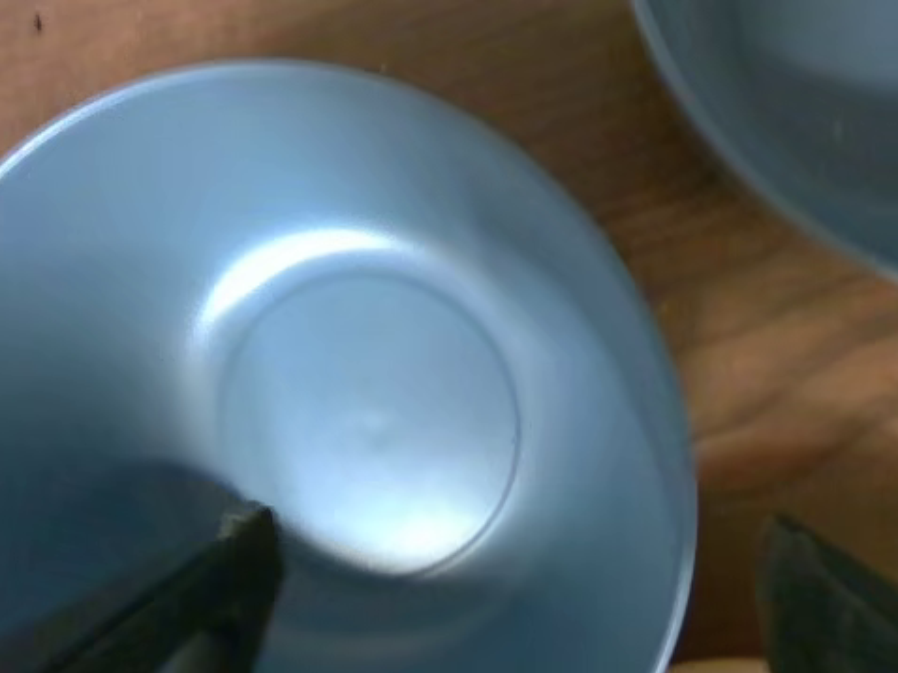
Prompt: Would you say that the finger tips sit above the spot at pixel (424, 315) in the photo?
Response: No.

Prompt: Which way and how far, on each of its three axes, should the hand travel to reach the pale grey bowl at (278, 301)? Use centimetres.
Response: Left 7.0 cm; up 0.4 cm; forward 9.9 cm.

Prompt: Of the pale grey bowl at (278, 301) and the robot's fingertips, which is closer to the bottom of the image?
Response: The robot's fingertips.

